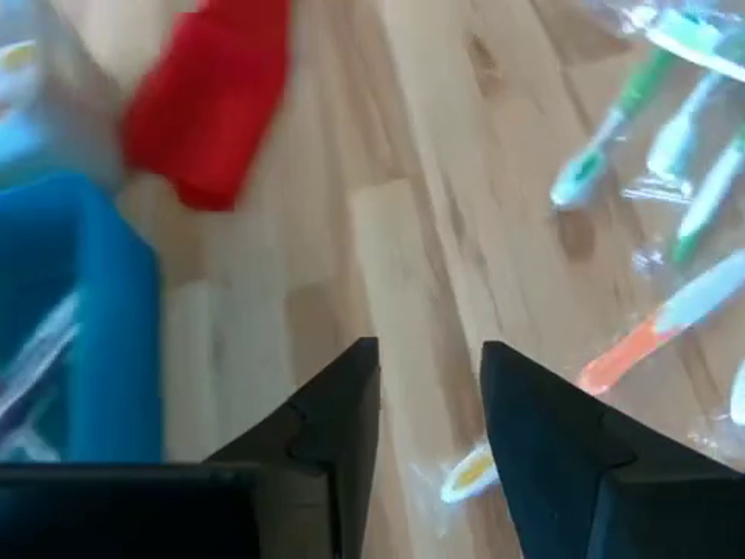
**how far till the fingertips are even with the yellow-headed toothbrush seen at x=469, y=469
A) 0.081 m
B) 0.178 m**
A)

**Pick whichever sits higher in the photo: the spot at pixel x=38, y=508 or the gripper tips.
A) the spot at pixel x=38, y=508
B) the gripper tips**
B)

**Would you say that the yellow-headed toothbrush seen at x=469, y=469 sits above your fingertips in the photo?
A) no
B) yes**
A)

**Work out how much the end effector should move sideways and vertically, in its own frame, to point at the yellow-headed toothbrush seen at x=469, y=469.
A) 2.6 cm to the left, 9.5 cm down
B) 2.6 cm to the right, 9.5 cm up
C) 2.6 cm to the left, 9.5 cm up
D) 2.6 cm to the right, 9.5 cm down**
D)

